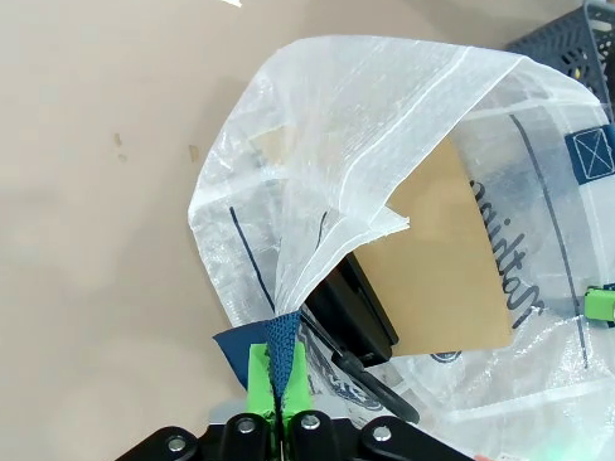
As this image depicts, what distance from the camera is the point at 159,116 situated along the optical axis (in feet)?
1.099

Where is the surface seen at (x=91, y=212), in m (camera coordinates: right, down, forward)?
(-0.162, -0.016, 0.315)

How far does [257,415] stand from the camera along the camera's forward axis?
108mm

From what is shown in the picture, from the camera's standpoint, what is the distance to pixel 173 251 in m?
0.336

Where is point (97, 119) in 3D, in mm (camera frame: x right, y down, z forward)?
(-160, -88, 318)

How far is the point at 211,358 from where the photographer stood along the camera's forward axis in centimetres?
34.3

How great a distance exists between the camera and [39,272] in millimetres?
300

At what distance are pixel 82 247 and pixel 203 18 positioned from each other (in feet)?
0.687

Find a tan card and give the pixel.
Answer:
[453, 260]

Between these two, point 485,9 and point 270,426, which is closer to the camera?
point 270,426

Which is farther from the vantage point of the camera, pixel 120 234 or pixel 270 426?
pixel 120 234

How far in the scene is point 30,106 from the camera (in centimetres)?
29.9

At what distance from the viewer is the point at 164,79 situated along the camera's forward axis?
337mm

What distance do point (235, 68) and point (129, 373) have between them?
25.8 cm

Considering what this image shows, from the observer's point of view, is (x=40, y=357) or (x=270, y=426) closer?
(x=270, y=426)

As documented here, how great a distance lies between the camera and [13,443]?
0.281 m

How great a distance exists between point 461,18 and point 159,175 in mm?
355

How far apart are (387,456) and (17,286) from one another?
1.014 ft
